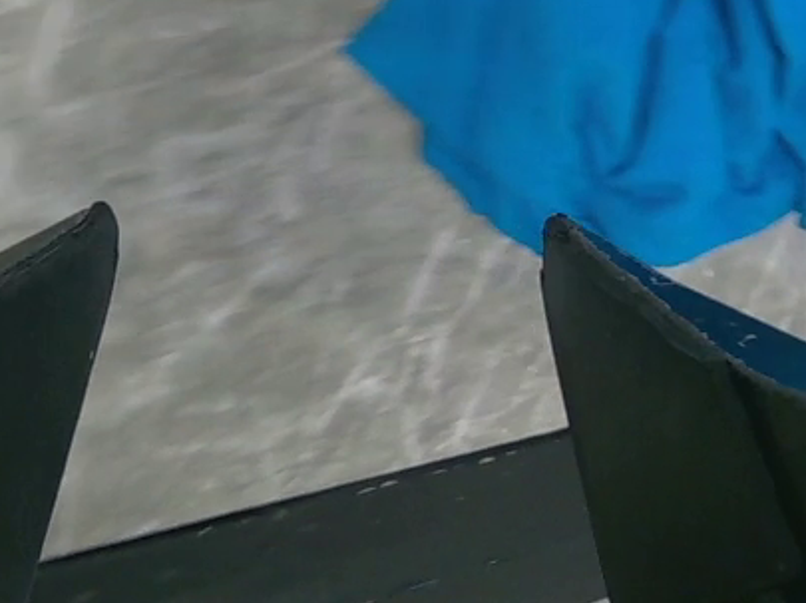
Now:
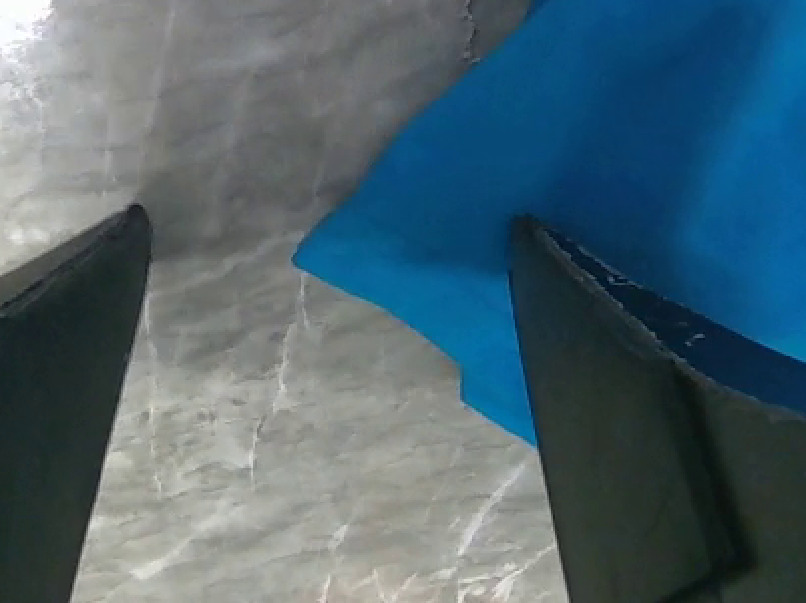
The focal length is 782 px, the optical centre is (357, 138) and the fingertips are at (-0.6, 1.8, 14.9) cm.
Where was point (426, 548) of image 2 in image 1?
[391, 305]
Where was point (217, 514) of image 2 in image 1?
[271, 262]
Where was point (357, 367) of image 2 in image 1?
[366, 140]
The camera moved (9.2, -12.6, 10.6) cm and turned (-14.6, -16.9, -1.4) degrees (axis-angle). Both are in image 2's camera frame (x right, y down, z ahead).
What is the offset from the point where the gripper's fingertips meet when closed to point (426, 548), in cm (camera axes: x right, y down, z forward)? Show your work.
In image 1: (391, 305)
Lens distortion: small
Corrected for the turn = (391, 305) rotated by (14.6, 16.9, 1.4) degrees = (628, 109)
Parallax in y = 109 − 548 = -439 px
Pixels from centre = 109 − 138 = -29 px
Depth = (focal length × move down − pixels from centre × move ahead) / parallax = (782 × (-12.6) − (-29) × 10.6) / (-439) = (-9853.2 − (-307.4)) / (-439) = -9545.8 / (-439) = 21.7 cm
Right of the camera = (x − centre x) × depth / focal length = (426 − 357) × 21.7 / 782 = 1.9 cm
Down from the camera = (y − centre y) × depth / focal length = (548 − 138) × 21.7 / 782 = 11.4 cm
Offset = (right, down, depth) − fingertips = (1.9, 11.4, 21.7) − (-0.6, 1.8, 14.9) = (2.5, 9.6, 6.8) cm
Is that point where the fingertips would close? no
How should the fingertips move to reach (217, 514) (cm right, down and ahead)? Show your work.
In image 1: (271, 262)
Lens distortion: small
Corrected for the turn = (271, 262) rotated by (14.6, 16.9, 1.4) degrees = (504, 61)
Parallax in y = 61 − 514 = -453 px
Pixels from centre = 61 − 138 = -77 px
Depth = (focal length × move down − pixels from centre × move ahead) / parallax = (782 × (-12.6) − (-77) × 10.6) / (-453) = (-9853.2 − (-816.2)) / (-453) = -9037 / (-453) = 19.9 cm
Right of the camera = (x − centre x) × depth / focal length = (217 − 357) × 19.9 / 782 = -3.6 cm
Down from the camera = (y − centre y) × depth / focal length = (514 − 138) × 19.9 / 782 = 9.6 cm
Offset = (right, down, depth) − fingertips = (-3.6, 9.6, 19.9) − (-0.6, 1.8, 14.9) = (-3.0, 7.8, 5.0) cm
Is that point where the fingertips would close? no
